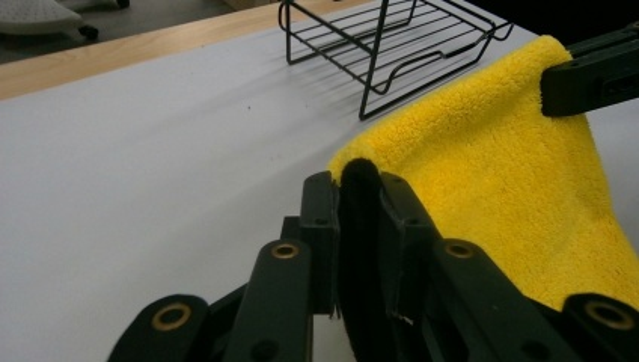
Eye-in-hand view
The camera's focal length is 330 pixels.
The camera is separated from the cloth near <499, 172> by 133 millimeters.
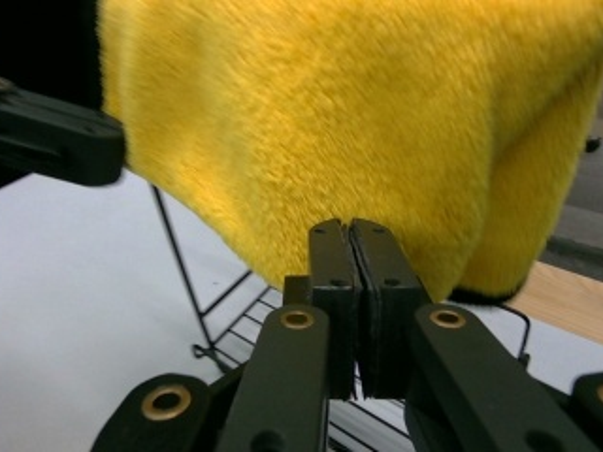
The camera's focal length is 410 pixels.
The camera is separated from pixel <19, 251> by 467 millimeters.
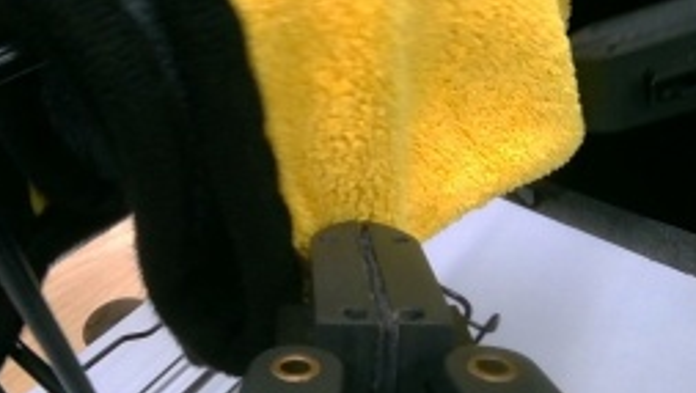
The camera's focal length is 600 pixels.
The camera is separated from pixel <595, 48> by 164 millimeters.
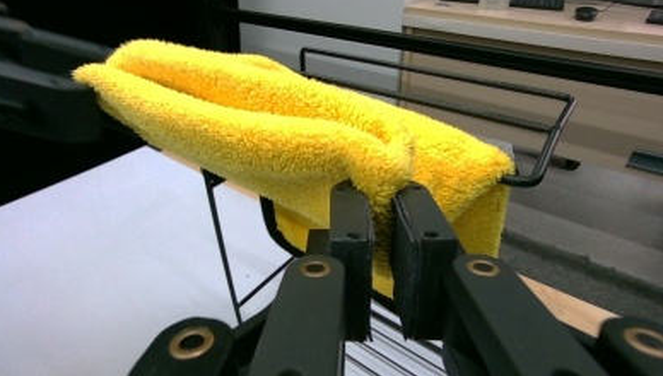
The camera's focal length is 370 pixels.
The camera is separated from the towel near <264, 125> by 114 millimeters.
